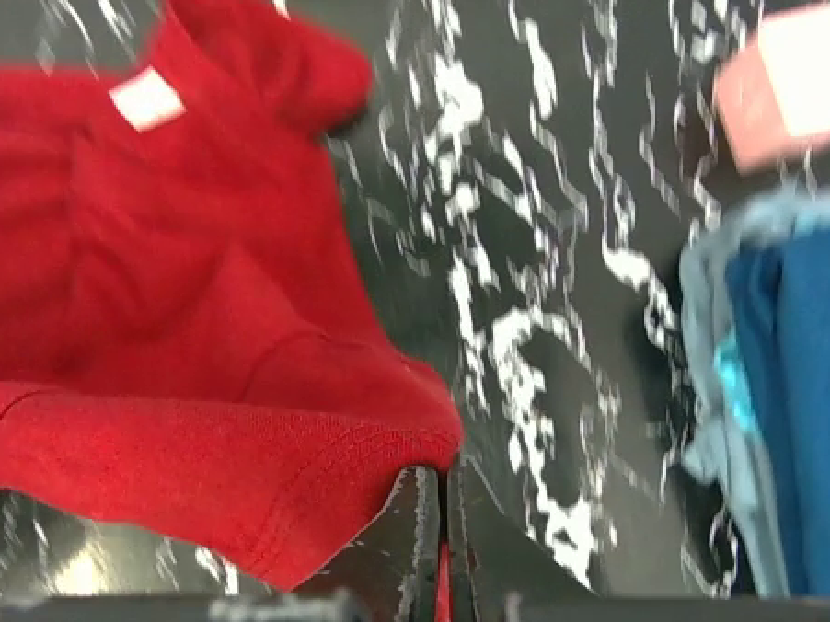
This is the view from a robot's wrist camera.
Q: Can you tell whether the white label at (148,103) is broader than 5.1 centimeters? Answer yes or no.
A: No
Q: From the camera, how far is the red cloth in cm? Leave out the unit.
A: 33.9
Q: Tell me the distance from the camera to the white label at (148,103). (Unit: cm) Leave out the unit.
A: 35.5
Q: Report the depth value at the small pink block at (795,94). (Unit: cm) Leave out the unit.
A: 38.1
